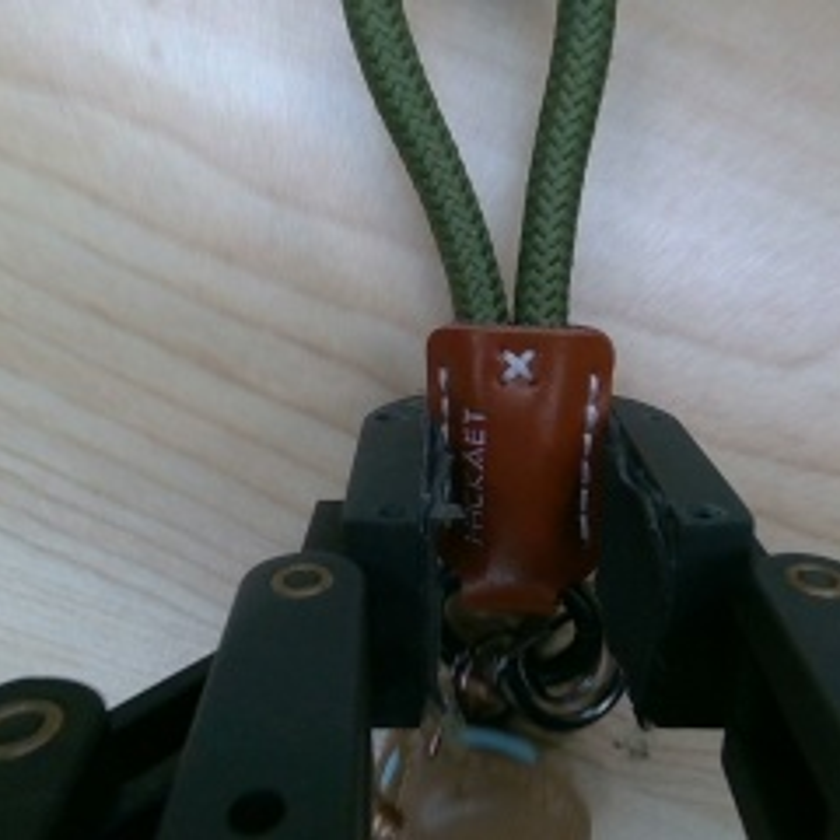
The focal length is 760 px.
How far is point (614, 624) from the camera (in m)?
0.086
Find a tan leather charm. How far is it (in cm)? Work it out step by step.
Position in the image: (519, 376)
Edge pixels: (519, 327), (519, 610)
Size in the image = 610 - 327 = 283 px
True size ~ 3.3 cm
Distance from the camera = focal length * true size / size in the image = 760 * 3.3 / 283 = 8.9 cm
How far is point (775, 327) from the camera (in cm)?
11.8
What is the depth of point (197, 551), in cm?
12.1
